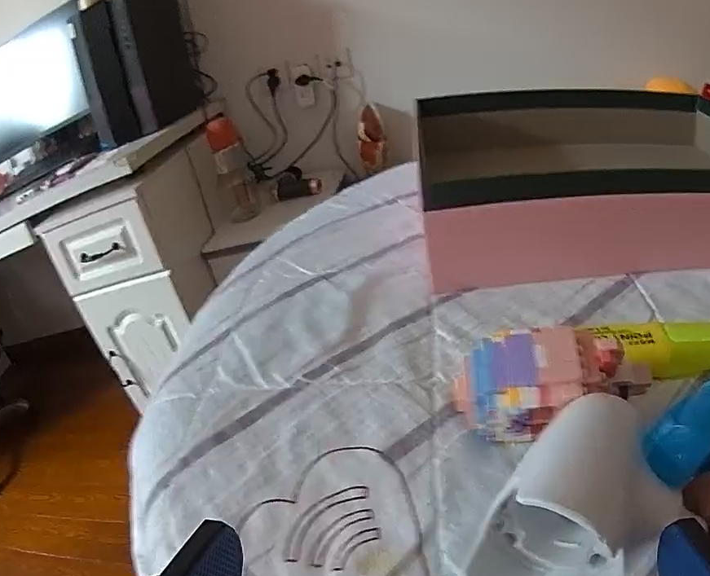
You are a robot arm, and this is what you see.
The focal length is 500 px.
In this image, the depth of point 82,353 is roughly 175.1 cm.
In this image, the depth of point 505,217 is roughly 23.3 cm.
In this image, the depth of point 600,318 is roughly 21.2 cm.
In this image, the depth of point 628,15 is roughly 106.8 cm.
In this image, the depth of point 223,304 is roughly 29.6 cm.
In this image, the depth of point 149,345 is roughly 111.1 cm.
